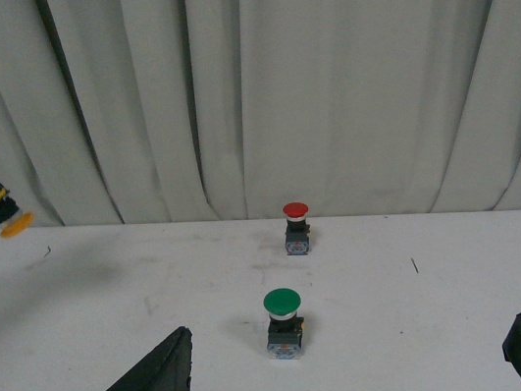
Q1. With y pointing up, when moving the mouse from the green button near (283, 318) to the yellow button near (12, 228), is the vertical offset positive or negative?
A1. Positive

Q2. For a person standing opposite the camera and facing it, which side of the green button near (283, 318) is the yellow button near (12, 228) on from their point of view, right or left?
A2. Right

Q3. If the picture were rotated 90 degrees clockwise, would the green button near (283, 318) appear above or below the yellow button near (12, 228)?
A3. Below

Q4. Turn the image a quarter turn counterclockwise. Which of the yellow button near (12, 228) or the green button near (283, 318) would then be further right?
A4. The green button

